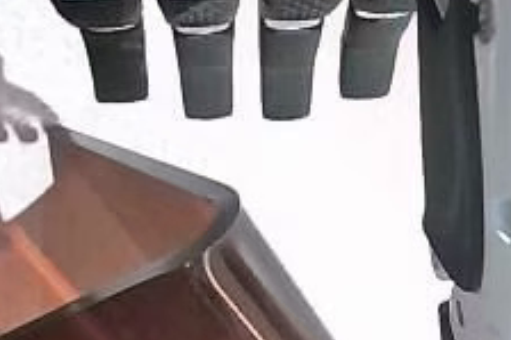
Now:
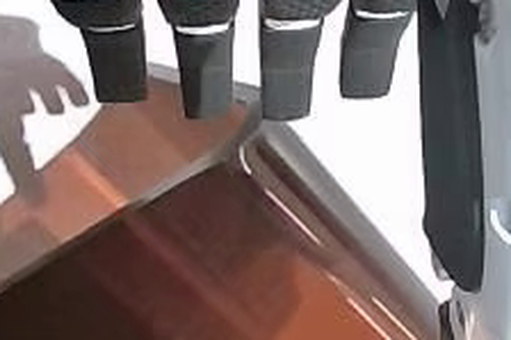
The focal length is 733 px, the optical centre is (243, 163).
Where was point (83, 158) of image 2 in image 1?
[28, 237]
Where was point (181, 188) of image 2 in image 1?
[133, 291]
